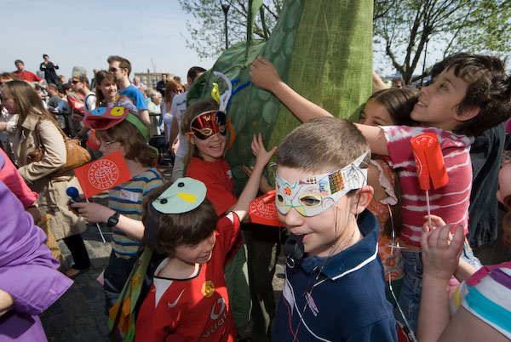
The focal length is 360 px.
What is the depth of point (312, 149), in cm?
69.2
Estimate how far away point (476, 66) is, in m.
0.794
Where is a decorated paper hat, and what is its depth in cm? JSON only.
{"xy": [173, 203], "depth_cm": 89.4}
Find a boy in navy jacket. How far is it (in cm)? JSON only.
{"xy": [330, 238], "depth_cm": 70.6}
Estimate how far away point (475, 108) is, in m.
0.799
